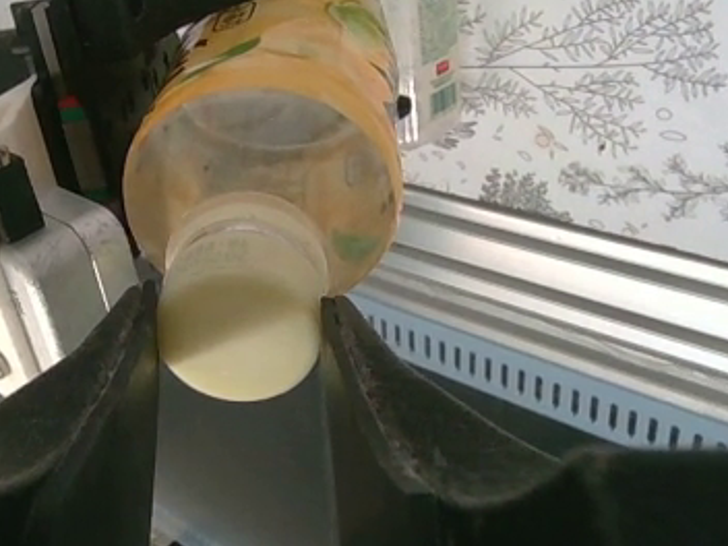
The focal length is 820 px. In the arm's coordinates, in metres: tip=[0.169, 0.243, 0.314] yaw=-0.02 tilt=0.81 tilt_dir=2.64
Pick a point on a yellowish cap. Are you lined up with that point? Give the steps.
Yellowish cap: pixel (236, 327)
Where the gripper would land if it went straight down: (242, 304)
Gap right in the picture: about 0.008 m
Gap up in the picture: about 0.004 m
Picture right, in the arm's axes = (cos(yaw), sin(yaw)) = (cos(-0.02), sin(-0.02)) = (1.000, -0.020)
Picture up, in the arm's axes = (-sin(yaw), cos(yaw)) = (0.020, 1.000)
Move = gap right * picture right + gap up * picture up = 0.008 * (1.000, -0.020) + 0.004 * (0.020, 1.000) = (0.008, 0.004) m
New position = tip + move = (0.169, 0.243) + (0.008, 0.004) = (0.177, 0.247) m
Length of the move = sqrt(0.008^2 + 0.004^2) = 0.009 m
Lined up (within 0.02 m)? 0.009 < 0.02, so yes
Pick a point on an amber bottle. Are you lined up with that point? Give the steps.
Amber bottle: pixel (280, 110)
Where the gripper would land if it went straight down: (242, 304)
Gap right in the picture: about -0.018 m (measured parallel to the ground, though from here the point appears right of the landing spot)
Gap up in the picture: about 0.023 m
Picture right, in the arm's axes = (cos(yaw), sin(yaw)) = (cos(-0.02), sin(-0.02)) = (1.000, -0.020)
Picture up, in the arm's axes = (-sin(yaw), cos(yaw)) = (0.020, 1.000)
Move = gap right * picture right + gap up * picture up = -0.018 * (1.000, -0.020) + 0.023 * (0.020, 1.000) = (-0.018, 0.023) m
New position = tip + move = (0.169, 0.243) + (-0.018, 0.023) = (0.151, 0.266) m
Length of the move = sqrt((-0.018)^2 + 0.023^2) = 0.029 m
Lined up (within 0.02 m)? 0.029 >= 0.02, so no
